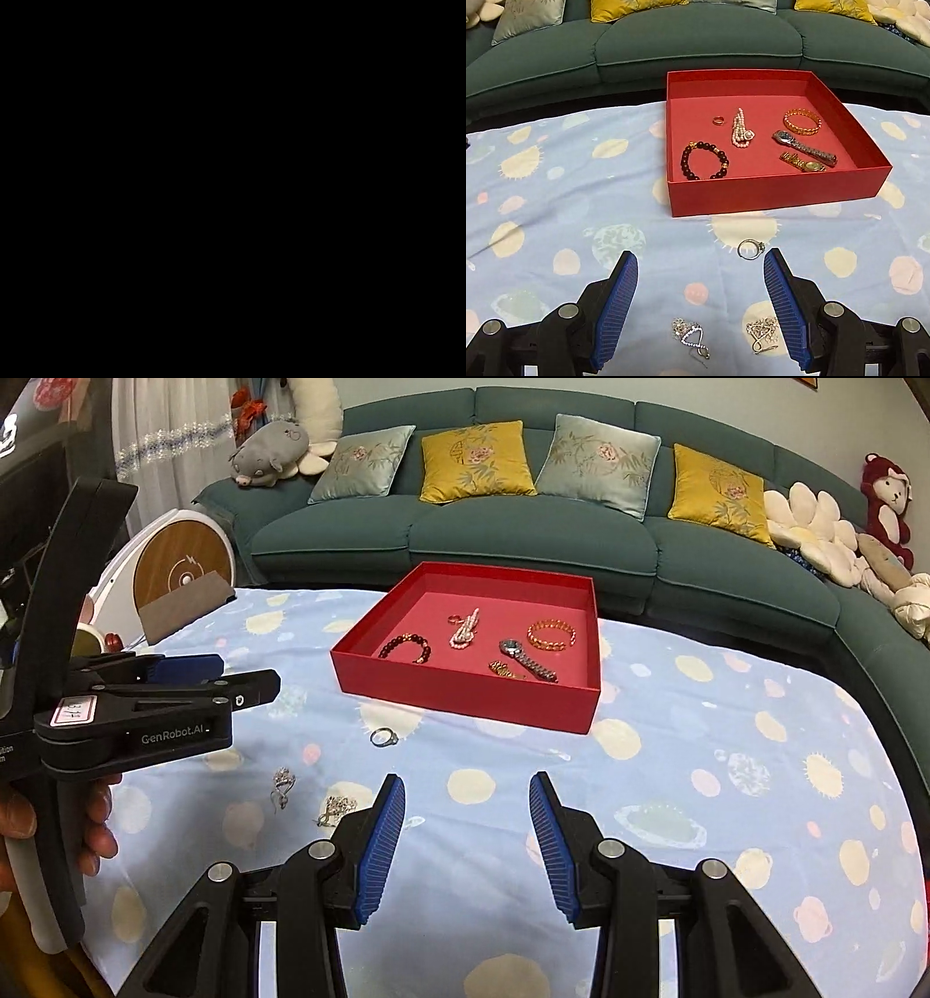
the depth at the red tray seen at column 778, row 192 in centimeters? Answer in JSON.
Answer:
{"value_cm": 25.3}
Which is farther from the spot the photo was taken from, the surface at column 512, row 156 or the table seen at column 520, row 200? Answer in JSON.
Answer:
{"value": "surface at column 512, row 156"}
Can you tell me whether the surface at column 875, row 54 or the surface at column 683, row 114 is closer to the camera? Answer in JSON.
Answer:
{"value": "surface at column 683, row 114"}
